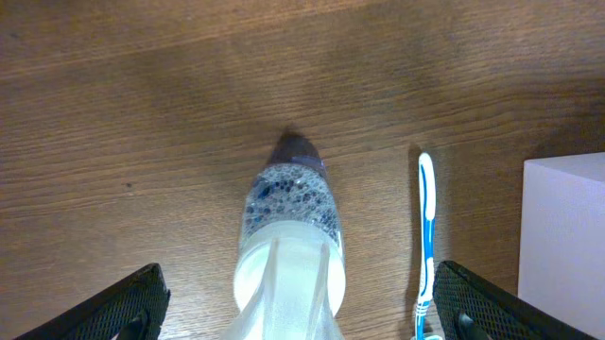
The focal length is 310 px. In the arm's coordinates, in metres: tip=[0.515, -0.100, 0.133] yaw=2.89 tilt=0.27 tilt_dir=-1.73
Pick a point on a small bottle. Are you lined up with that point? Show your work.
Small bottle: at (288, 281)
Where the gripper would land: (300, 275)
Gap right in the picture: about -0.004 m
Gap up in the picture: about -0.002 m
Picture right, in the arm's axes = (cos(yaw), sin(yaw)) = (cos(2.89), sin(2.89)) = (-0.969, 0.249)
Picture up, in the arm's axes = (-sin(yaw), cos(yaw)) = (-0.249, -0.969)
Move = gap right * picture right + gap up * picture up = -0.004 * (-0.969, 0.249) + (-0.002) * (-0.249, -0.969) = (0.004, 0.001) m
New position = tip + move = (0.515, -0.100) + (0.004, 0.001) = (0.519, -0.099) m
Length of the move = sqrt(0.004^2 + 0.001^2) = 0.004 m
Lined up (within 0.02 m)? 0.004 < 0.02, so yes
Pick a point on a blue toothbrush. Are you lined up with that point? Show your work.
Blue toothbrush: at (425, 163)
Where the gripper would land: (300, 275)
Gap right in the picture: about 0.084 m
Gap up in the picture: about 0.015 m
Picture right, in the arm's axes = (cos(yaw), sin(yaw)) = (cos(2.89), sin(2.89)) = (-0.969, 0.249)
Picture up, in the arm's axes = (-sin(yaw), cos(yaw)) = (-0.249, -0.969)
Move = gap right * picture right + gap up * picture up = 0.084 * (-0.969, 0.249) + 0.015 * (-0.249, -0.969) = (-0.085, 0.006) m
New position = tip + move = (0.515, -0.100) + (-0.085, 0.006) = (0.430, -0.094) m
Length of the move = sqrt((-0.085)^2 + 0.006^2) = 0.085 m
Lined up (within 0.02 m)? 0.085 >= 0.02, so no
